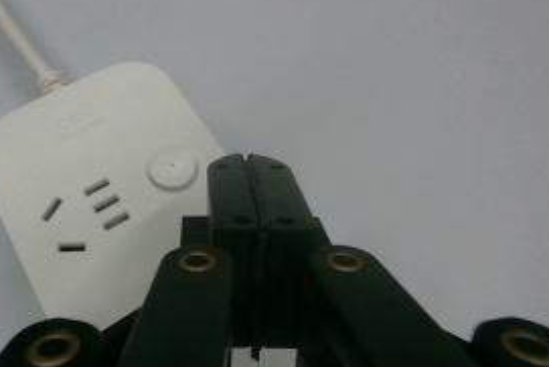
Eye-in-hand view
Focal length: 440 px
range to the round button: 13.0 centimeters
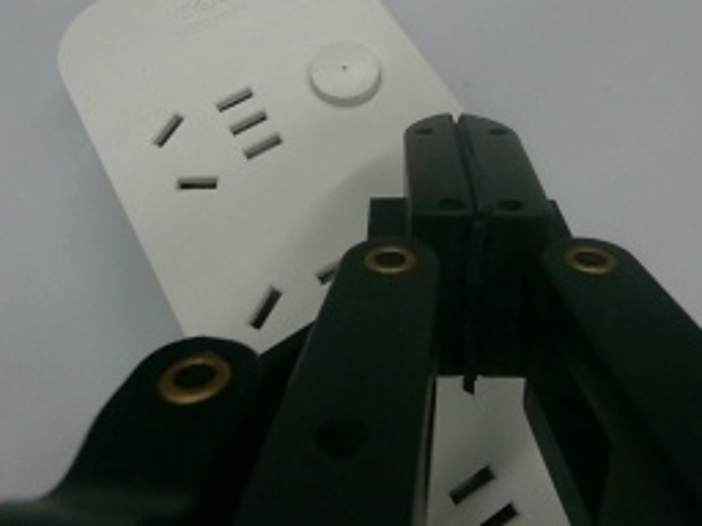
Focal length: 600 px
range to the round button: 12.1 centimeters
